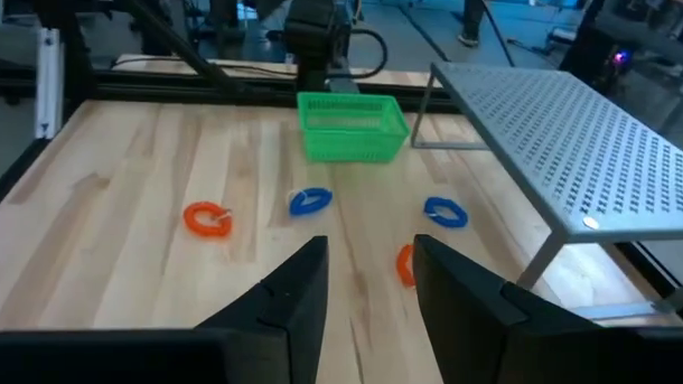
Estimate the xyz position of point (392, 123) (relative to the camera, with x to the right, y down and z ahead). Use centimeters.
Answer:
(7.9, -10.5, 56.3)

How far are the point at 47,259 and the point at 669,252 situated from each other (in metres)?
0.690

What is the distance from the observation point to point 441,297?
0.084 m

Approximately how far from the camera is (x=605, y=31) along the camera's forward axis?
9.312ft

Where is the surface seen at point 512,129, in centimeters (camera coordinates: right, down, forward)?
(17.9, -6.6, 38.0)

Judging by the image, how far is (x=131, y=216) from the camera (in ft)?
1.333

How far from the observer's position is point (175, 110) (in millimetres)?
585

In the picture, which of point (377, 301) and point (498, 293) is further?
point (377, 301)

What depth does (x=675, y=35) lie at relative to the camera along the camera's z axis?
2738mm

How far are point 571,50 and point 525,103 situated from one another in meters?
3.422

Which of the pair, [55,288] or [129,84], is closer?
[55,288]

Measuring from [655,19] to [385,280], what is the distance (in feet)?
12.618

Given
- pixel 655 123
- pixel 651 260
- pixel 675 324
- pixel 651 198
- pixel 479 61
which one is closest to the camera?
pixel 651 198

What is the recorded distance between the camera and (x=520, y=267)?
16.60 inches

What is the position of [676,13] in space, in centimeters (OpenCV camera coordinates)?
(256.8, -136.2, 276.6)

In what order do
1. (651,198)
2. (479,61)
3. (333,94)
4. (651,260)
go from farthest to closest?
(479,61)
(333,94)
(651,260)
(651,198)

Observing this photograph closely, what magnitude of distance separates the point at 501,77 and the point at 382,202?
23.2 centimetres

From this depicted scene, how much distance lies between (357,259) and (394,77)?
1.578ft

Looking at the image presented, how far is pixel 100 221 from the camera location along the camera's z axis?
397 mm

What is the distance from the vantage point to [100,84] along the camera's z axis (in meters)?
0.587

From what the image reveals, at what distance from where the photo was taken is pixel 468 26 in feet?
12.143

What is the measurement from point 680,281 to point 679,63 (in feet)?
10.309

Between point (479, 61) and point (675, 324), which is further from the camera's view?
point (479, 61)
